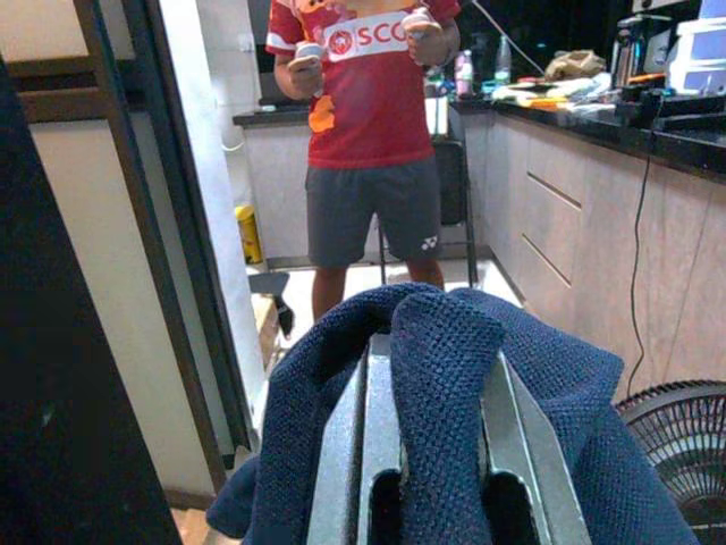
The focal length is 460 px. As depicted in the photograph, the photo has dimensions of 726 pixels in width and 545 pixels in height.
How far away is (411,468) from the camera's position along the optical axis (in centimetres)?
6.5

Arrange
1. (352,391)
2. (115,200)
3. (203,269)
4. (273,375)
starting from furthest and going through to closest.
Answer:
(203,269), (115,200), (273,375), (352,391)

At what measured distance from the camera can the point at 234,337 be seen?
3.794ft

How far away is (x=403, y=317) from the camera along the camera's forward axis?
82mm

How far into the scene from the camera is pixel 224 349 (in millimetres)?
1102

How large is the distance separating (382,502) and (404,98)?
1.212m

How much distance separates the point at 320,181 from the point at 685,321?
35.61 inches

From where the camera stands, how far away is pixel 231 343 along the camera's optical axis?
3.721 feet

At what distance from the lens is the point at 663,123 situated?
0.958 meters

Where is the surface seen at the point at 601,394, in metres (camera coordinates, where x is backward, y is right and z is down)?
(-0.096, 0.049, 0.025)

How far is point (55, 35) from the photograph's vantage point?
73.5 centimetres

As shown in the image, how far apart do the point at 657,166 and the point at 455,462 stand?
3.603 ft

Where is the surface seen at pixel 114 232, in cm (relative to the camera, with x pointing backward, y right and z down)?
(-86.2, -47.6, -7.8)

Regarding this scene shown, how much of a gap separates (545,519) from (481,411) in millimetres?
17

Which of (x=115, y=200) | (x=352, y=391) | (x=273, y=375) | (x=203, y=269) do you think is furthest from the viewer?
(x=203, y=269)

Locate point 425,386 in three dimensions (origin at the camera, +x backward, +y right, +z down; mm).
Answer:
(-70, 9, 17)

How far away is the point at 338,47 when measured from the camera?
3.660 feet

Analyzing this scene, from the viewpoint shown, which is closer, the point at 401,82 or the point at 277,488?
the point at 277,488

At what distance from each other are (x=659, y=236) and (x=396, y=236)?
651mm

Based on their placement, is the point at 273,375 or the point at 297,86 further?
the point at 297,86

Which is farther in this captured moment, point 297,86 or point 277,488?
point 297,86

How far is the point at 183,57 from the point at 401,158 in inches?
22.44

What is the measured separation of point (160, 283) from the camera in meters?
0.877
